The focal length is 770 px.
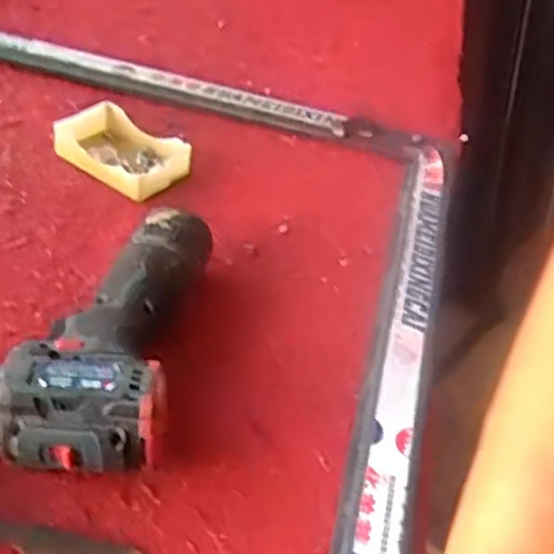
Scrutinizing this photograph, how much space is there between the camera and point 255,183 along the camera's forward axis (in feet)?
2.126

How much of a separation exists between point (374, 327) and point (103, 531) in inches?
9.25

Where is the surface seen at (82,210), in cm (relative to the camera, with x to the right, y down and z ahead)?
(-14.9, -5.1, 58.6)

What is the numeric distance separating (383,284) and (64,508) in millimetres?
281

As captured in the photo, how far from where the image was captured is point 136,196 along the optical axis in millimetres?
605

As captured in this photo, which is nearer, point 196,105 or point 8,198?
point 8,198

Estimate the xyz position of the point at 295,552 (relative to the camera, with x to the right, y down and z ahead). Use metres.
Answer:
(0.009, 0.142, 0.392)

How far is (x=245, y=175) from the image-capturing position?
0.651 m

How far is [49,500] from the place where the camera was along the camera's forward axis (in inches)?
15.35

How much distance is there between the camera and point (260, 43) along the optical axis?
2.857 feet

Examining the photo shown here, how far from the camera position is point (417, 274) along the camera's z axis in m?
0.574

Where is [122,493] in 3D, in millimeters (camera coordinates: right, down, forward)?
(-83, 115, 401)

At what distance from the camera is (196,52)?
2.748ft

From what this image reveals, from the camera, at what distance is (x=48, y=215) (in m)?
0.576

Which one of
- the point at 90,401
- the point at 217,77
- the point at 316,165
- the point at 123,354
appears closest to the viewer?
the point at 90,401

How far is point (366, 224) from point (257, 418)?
0.225 meters

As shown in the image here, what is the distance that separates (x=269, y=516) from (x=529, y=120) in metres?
1.307

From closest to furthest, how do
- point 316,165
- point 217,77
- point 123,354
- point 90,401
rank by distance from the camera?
point 90,401 → point 123,354 → point 316,165 → point 217,77

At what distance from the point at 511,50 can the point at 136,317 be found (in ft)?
4.044

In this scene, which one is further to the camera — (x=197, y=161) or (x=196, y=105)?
(x=196, y=105)

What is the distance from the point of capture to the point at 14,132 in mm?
658

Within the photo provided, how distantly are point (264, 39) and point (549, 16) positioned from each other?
82.4 cm
